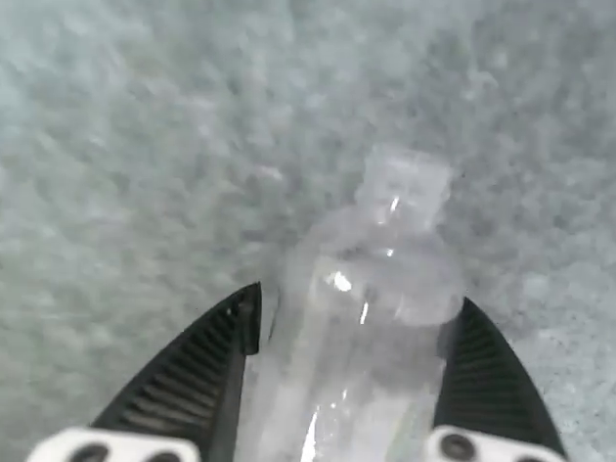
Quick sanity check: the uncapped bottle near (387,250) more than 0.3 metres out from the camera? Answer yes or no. no
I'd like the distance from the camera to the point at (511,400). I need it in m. It's roughly 0.088 metres from the lens.
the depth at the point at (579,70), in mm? About 112 millimetres from the camera.
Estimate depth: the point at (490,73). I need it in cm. I'd say 11.0 centimetres.
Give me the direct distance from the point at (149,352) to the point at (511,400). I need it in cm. Best guess: 10.2 centimetres.
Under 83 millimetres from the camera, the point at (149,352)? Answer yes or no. no
